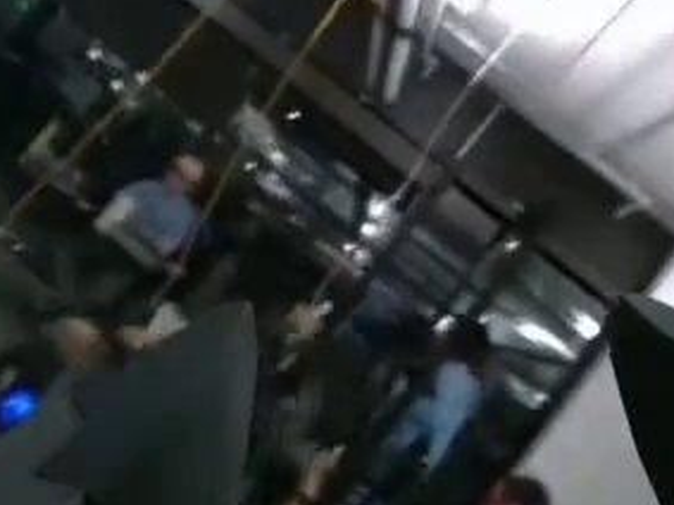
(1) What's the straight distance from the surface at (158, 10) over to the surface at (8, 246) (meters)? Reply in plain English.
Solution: Roughly 1.57 m.
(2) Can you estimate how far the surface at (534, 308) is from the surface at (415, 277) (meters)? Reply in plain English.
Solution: Best guess: 0.69 m.
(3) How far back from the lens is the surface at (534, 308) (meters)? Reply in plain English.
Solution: Its depth is about 4.29 m.
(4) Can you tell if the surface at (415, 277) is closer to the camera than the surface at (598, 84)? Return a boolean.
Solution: False
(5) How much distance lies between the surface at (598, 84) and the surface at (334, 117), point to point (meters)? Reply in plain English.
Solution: It comes to 1.53 m.
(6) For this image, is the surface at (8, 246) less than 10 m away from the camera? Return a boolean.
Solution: True
